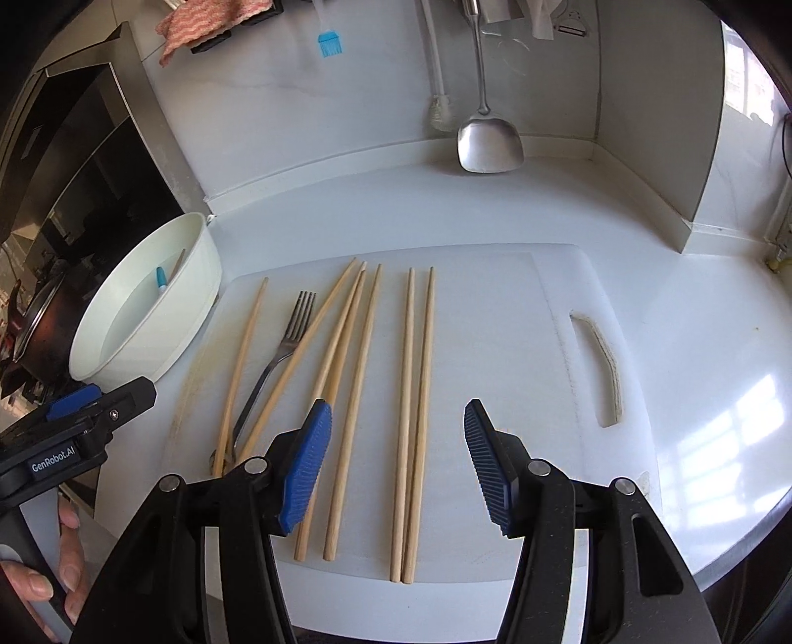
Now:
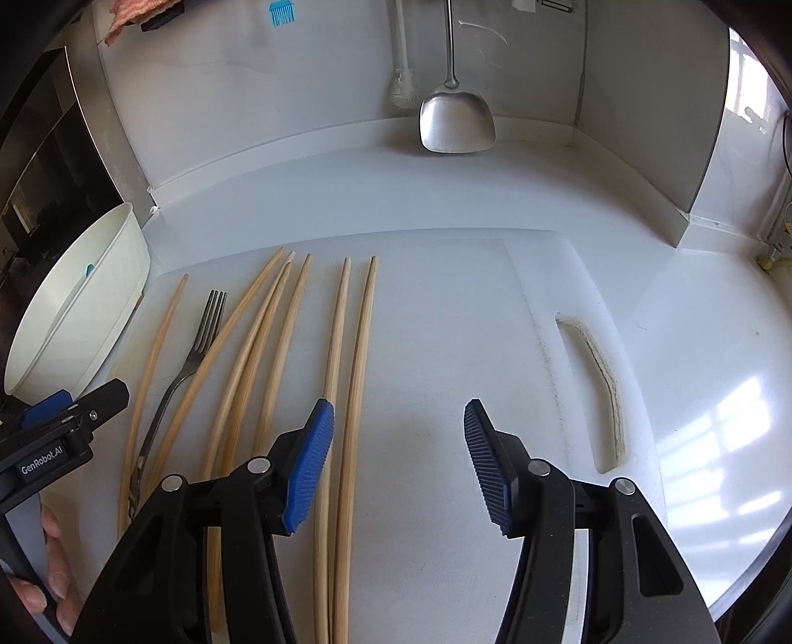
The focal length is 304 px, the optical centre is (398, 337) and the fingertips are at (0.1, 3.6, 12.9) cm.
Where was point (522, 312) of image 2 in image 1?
[544, 310]
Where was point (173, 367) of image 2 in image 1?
[265, 352]
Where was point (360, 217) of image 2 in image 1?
[415, 232]
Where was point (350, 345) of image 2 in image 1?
[419, 339]
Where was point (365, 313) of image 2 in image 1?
[429, 313]
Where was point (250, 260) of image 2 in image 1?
[326, 267]
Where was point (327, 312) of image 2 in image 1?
[399, 311]
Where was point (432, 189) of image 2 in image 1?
[472, 207]
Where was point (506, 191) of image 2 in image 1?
[533, 208]
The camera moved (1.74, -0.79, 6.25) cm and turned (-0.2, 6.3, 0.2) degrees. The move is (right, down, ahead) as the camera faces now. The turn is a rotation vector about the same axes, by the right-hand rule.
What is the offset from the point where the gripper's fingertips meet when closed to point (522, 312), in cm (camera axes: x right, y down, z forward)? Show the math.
Same point in image 1: (544, 310)
Lens distortion: too large to triangulate
Estimated depth ≈ 17.2 cm
Right of the camera ≈ 7.5 cm
Down from the camera ≈ -1.5 cm
Offset = (right, down, depth) - fingertips = (7.5, -1.5, 17.2) - (0.1, 3.6, 12.9) = (7.4, -5.1, 4.3) cm
Would the fingertips close on that exact spot? no
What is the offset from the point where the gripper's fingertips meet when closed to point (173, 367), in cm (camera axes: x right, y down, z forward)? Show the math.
Same point in image 1: (265, 352)
Lens distortion: too large to triangulate
Estimated depth ≈ 17.1 cm
Right of the camera ≈ -16.0 cm
Down from the camera ≈ 2.2 cm
Offset = (right, down, depth) - fingertips = (-16.0, 2.2, 17.1) - (0.1, 3.6, 12.9) = (-16.1, -1.4, 4.2) cm
Would the fingertips close on that exact spot? no
